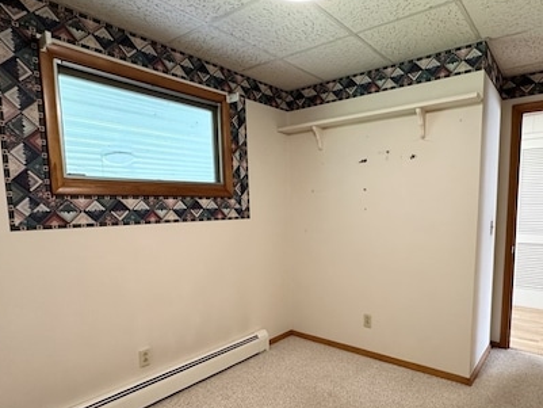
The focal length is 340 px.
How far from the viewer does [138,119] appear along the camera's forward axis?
7.99ft

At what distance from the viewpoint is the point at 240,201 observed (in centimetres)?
292

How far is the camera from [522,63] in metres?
2.48

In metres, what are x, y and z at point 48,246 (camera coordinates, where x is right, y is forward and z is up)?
(-1.16, 1.96, -0.24)

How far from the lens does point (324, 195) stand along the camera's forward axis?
305 cm

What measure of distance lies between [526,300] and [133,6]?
490 centimetres

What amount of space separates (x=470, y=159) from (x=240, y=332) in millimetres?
2247

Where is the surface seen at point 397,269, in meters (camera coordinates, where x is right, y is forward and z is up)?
(1.01, 2.55, -0.52)

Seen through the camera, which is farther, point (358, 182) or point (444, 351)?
point (358, 182)

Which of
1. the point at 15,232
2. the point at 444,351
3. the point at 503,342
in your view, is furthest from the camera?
the point at 503,342

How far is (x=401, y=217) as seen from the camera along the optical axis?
253 centimetres

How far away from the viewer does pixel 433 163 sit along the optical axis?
2.37 metres

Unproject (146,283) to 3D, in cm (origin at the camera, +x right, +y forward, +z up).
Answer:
(-80, 233, -55)

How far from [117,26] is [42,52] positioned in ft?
1.55

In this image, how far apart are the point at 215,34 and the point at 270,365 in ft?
7.90

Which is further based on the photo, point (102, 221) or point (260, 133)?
point (260, 133)

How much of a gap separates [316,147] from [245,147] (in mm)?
628

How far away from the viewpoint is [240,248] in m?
2.91

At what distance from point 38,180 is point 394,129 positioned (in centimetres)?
227

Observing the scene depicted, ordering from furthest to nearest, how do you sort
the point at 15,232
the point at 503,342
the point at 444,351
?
the point at 503,342, the point at 444,351, the point at 15,232

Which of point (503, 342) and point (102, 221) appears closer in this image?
point (102, 221)

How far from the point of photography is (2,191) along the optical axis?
1858 mm

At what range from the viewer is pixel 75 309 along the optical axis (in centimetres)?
203
